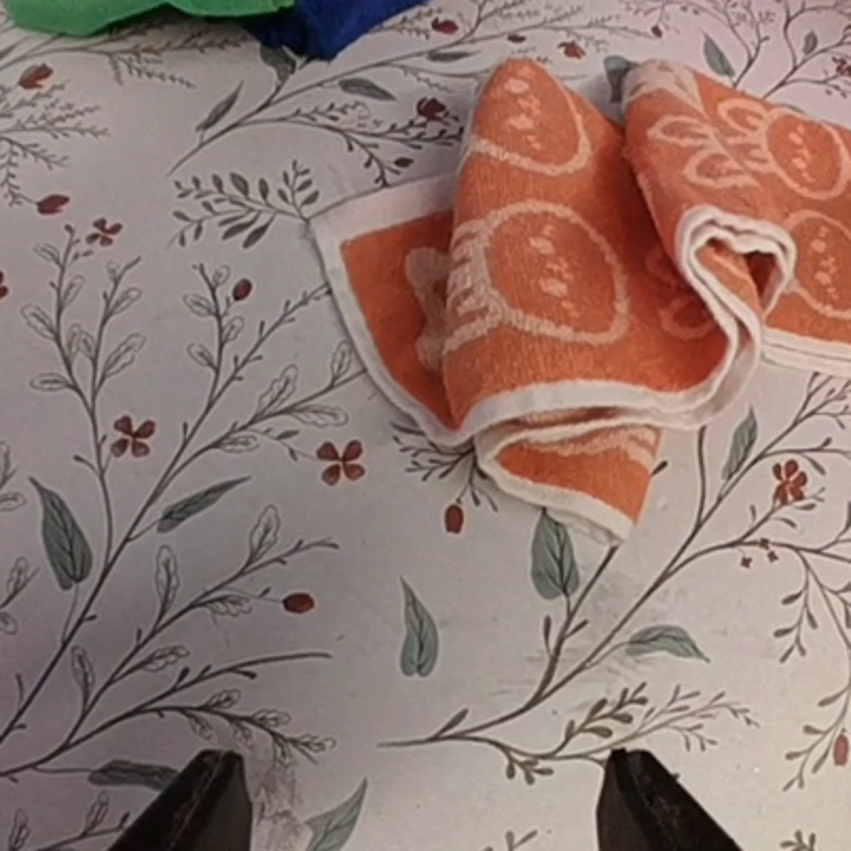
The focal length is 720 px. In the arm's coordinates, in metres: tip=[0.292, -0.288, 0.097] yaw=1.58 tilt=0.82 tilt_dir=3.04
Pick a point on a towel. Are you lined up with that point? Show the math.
Towel: at (572, 299)
Where the gripper would land, going straight down: (382, 742)
Error right in the picture ≈ 0.044 m
Error up in the picture ≈ 0.110 m
Picture right, in the arm's axes = (cos(yaw), sin(yaw)) = (cos(1.58), sin(1.58)) = (-0.009, 1.000)
Picture up, in the arm's axes = (-sin(yaw), cos(yaw)) = (-1.000, -0.009)
Move = error right · picture right + error up · picture up = 0.044 · (-0.009, 1.000) + 0.110 · (-1.000, -0.009) = (-0.110, 0.043) m
Goal = tip + move = (0.292, -0.288) + (-0.110, 0.043) = (0.182, -0.245) m
Distance to move = √((-0.110)² + 0.043²) = 0.118 m
Lined up (within 0.02 m)? 0.118 ≥ 0.02, so no
